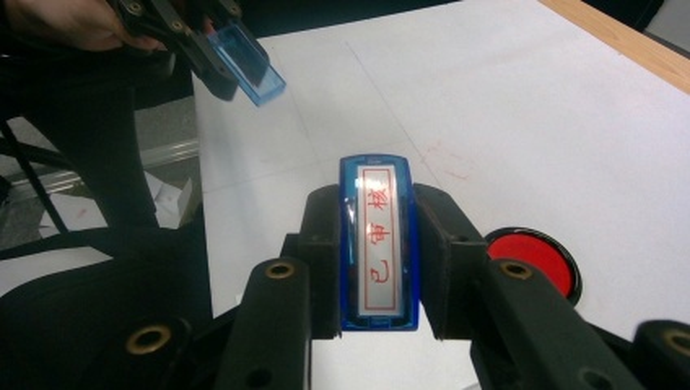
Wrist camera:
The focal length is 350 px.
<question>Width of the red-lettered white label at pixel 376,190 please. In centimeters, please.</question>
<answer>My estimate is 1.0 centimeters.</answer>
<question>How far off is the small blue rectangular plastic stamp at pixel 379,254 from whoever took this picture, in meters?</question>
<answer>The camera is 0.090 meters from the small blue rectangular plastic stamp at pixel 379,254.</answer>
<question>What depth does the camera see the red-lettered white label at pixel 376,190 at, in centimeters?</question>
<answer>Roughly 9.6 centimeters.</answer>
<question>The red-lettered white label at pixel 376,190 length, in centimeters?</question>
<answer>4.0 centimeters end to end.</answer>
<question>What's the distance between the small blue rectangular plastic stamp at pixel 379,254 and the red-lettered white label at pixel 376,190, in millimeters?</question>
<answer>They're about 17 millimeters apart.</answer>
